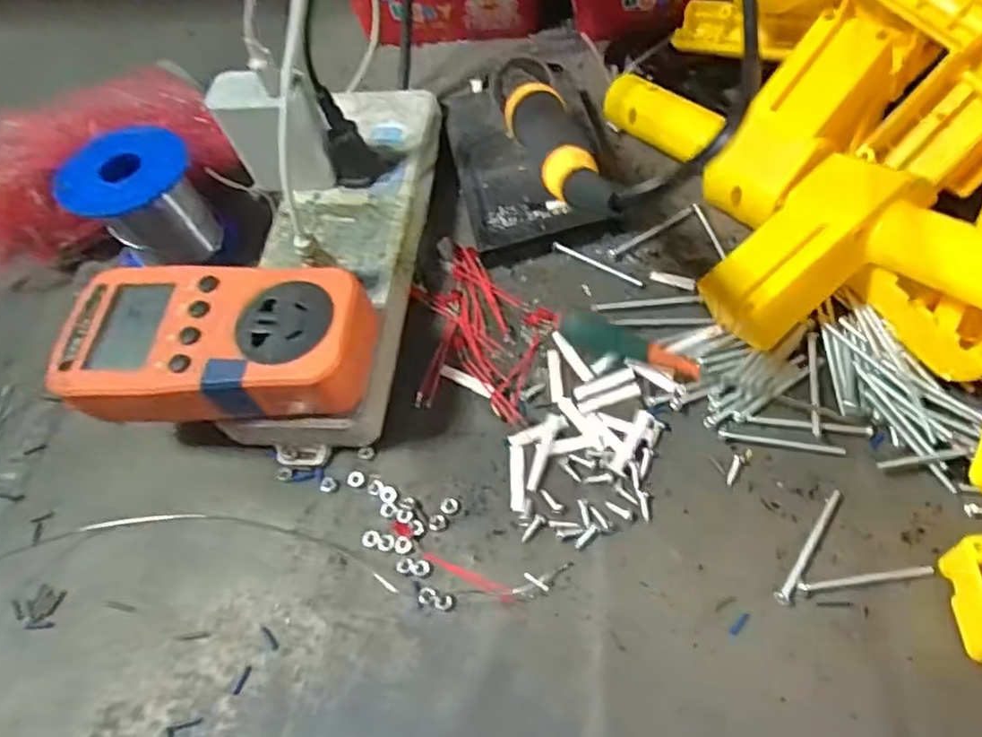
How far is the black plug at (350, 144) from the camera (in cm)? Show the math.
Edges: (316, 86), (387, 172)
Real size: about 6.0 cm
Apparent size = sqrt((387 - 316)^2 + (172 - 86)^2) = 112 px
Focal length: about 660 px
Distance = focal length * real size / apparent size = 660 * 6.0 / 112 = 35.4 cm
